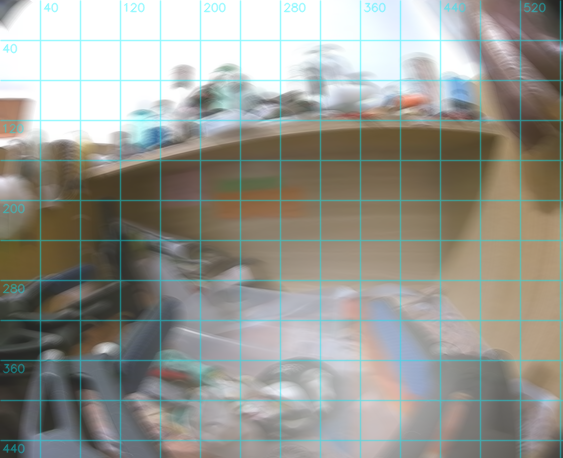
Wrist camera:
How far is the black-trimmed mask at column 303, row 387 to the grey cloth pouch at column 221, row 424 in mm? About 98 mm apart.
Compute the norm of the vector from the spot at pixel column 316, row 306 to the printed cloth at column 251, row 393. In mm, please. 237 mm or so.
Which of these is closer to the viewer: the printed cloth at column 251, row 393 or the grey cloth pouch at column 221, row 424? The grey cloth pouch is the nearer one.
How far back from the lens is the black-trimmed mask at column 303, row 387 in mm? Around 206 mm.
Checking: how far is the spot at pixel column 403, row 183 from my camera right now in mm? The spot at pixel column 403, row 183 sits about 418 mm away.
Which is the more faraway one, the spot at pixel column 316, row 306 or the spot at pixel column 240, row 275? The spot at pixel column 240, row 275 is the farther one.
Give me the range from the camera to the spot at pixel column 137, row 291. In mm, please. I'd say 386 mm.
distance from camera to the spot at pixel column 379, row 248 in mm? That's 459 mm.
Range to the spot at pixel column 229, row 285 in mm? It's 438 mm away.
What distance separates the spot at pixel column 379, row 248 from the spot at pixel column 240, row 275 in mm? About 303 mm.
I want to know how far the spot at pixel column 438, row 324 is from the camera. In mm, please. Maybe 346 mm.
